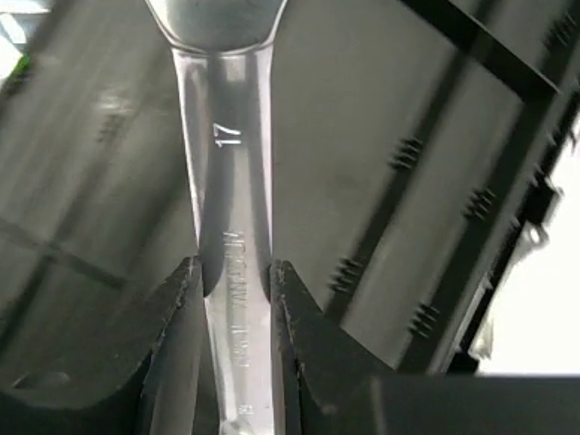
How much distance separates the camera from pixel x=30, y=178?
roughly 29.4cm
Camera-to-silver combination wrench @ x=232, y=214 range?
roughly 13.5cm
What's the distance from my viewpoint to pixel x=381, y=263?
roughly 30.3cm
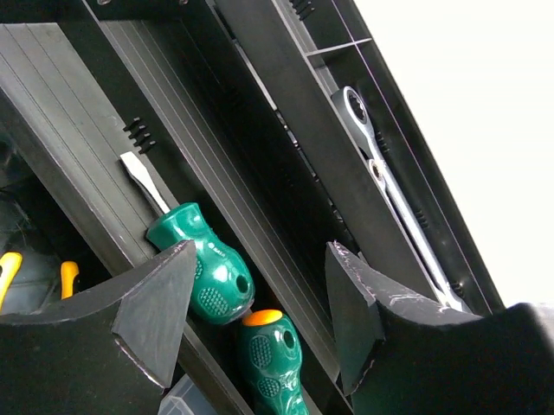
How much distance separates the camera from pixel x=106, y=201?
roughly 15.6cm
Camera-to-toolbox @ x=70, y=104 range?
roughly 15.7cm
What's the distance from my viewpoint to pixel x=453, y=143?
roughly 51.1cm
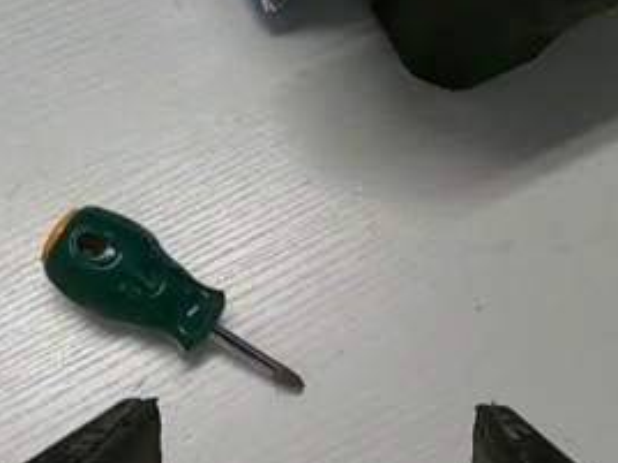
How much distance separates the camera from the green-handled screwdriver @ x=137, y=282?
roughly 29.6cm
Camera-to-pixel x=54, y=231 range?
roughly 29.9cm
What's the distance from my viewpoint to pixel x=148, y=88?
roughly 34.4cm
